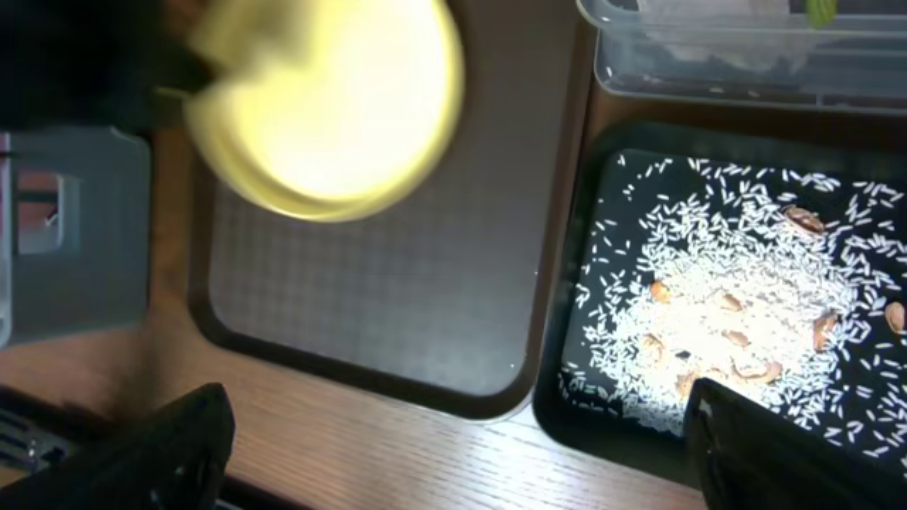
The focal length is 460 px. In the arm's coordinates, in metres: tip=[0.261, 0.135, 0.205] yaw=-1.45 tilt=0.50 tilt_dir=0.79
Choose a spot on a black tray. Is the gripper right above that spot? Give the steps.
Black tray: at (610, 438)
Spot straight below the gripper: (553, 296)
Gap right in the image: about 0.036 m
Gap up in the image: about -0.086 m
Image right, in the arm's axes = (cos(yaw), sin(yaw)) = (cos(-1.45), sin(-1.45)) = (0.121, -0.993)
Image up, in the arm's axes = (-sin(yaw), cos(yaw)) = (0.993, 0.121)
Move = gap right * image right + gap up * image up = 0.036 * (0.121, -0.993) + (-0.086) * (0.993, 0.121) = (-0.081, -0.046) m
New position = tip + move = (0.261, 0.135) + (-0.081, -0.046) = (0.180, 0.089) m
Length of the move = sqrt((-0.081)^2 + (-0.046)^2) = 0.093 m
Lined up (within 0.02 m)? 0.093 >= 0.02, so no
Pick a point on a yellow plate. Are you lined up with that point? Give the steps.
Yellow plate: at (322, 122)
Spot straight below the gripper: (553, 296)
Gap right in the image: about -0.167 m
Gap up in the image: about 0.118 m
Image right, in the arm's axes = (cos(yaw), sin(yaw)) = (cos(-1.45), sin(-1.45)) = (0.121, -0.993)
Image up, in the arm's axes = (-sin(yaw), cos(yaw)) = (0.993, 0.121)
Move = gap right * image right + gap up * image up = -0.167 * (0.121, -0.993) + 0.118 * (0.993, 0.121) = (0.097, 0.180) m
New position = tip + move = (0.261, 0.135) + (0.097, 0.180) = (0.358, 0.315) m
Length of the move = sqrt(0.097^2 + 0.180^2) = 0.204 m
Lined up (within 0.02 m)? 0.204 >= 0.02, so no
